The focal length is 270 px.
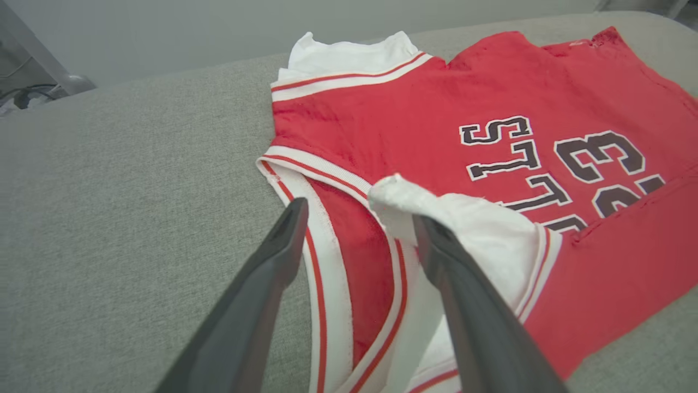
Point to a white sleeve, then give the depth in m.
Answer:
(474, 240), 0.150 m

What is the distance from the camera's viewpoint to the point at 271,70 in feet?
0.870

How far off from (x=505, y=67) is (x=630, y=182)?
0.458 ft

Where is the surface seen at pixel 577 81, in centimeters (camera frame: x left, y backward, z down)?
(-22.0, -24.7, -10.1)

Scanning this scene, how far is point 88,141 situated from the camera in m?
0.210

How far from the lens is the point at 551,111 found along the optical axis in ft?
0.766

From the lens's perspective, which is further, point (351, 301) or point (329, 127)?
point (329, 127)

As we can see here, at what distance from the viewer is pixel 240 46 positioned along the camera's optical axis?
480 millimetres

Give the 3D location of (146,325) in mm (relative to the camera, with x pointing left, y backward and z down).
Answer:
(111, -142, 77)

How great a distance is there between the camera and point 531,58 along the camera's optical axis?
250mm

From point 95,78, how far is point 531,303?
681 mm

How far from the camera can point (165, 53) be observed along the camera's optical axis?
45.4 centimetres

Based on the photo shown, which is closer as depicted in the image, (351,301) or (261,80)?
(351,301)

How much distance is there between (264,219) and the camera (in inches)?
6.85

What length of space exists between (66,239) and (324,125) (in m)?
0.191

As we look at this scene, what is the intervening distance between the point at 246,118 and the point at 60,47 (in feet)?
1.455

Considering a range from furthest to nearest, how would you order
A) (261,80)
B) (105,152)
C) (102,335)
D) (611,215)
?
(261,80), (105,152), (611,215), (102,335)

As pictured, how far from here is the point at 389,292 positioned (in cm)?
15.2
